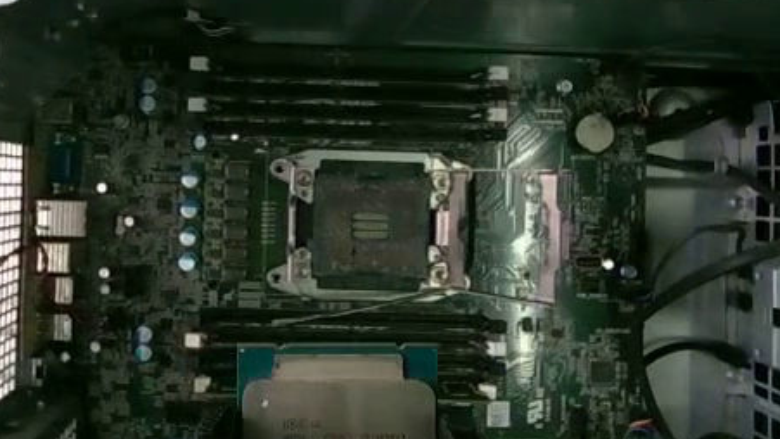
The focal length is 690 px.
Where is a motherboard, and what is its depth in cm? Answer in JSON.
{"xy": [282, 194], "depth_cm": 35.0}
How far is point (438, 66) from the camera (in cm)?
35.1
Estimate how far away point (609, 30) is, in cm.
28.6
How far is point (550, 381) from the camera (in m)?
0.351
